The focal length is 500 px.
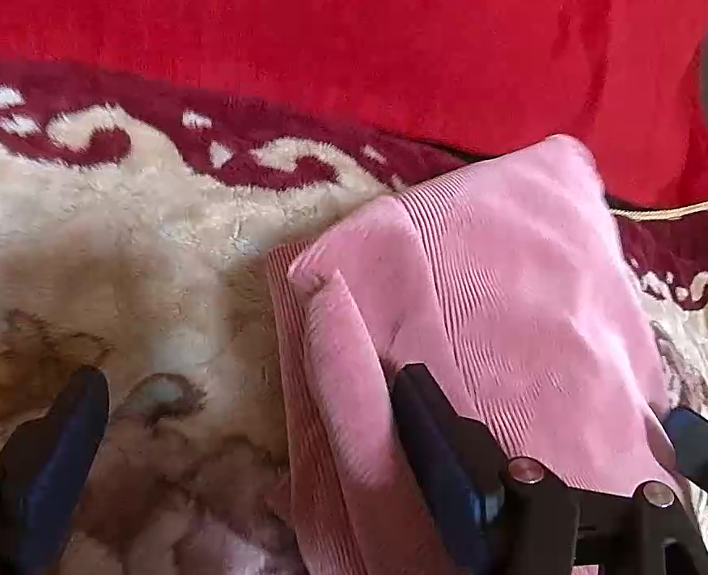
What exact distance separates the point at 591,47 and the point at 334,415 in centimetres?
44.7

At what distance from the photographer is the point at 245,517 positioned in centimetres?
16.6

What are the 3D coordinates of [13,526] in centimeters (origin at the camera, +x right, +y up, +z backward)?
(-5.2, -4.2, -6.0)

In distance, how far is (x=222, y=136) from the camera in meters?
0.259

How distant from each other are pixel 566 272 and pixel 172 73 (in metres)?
0.259

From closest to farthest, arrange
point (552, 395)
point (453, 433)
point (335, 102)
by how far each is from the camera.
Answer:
point (453, 433)
point (552, 395)
point (335, 102)

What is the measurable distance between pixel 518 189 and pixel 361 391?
0.115m

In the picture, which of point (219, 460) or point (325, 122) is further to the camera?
point (325, 122)

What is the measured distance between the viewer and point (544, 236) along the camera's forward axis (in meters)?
0.188

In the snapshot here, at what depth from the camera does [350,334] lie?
0.128 metres

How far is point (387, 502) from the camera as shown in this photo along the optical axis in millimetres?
115

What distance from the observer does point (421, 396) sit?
4.49 inches

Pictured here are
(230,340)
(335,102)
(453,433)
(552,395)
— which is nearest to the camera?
(453,433)

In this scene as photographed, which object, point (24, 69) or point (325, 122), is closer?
point (24, 69)

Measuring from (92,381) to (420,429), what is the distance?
3.00 inches

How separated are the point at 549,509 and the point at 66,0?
0.343 metres

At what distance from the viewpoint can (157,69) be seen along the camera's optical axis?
278 mm

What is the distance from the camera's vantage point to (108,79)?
0.244 m

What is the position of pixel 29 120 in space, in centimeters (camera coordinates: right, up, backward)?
(-16.2, 8.5, -20.2)

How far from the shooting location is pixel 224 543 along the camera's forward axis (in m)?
0.157

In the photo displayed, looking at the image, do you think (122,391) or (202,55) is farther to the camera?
(202,55)

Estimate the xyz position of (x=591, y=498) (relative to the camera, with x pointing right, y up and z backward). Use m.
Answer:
(0.050, -0.043, -0.086)

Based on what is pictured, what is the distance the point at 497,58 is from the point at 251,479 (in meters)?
0.361
